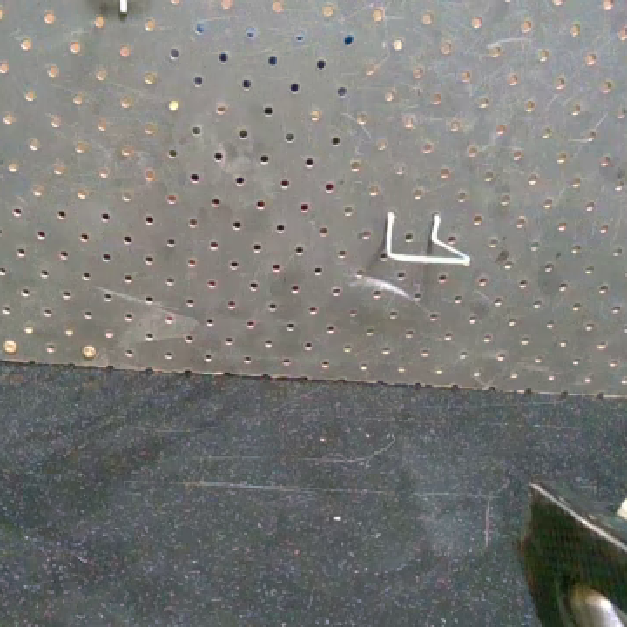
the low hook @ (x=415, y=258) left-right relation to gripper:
right
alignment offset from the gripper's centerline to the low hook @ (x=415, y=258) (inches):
right: 3.7, then down: 1.8
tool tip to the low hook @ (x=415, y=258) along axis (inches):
10.0
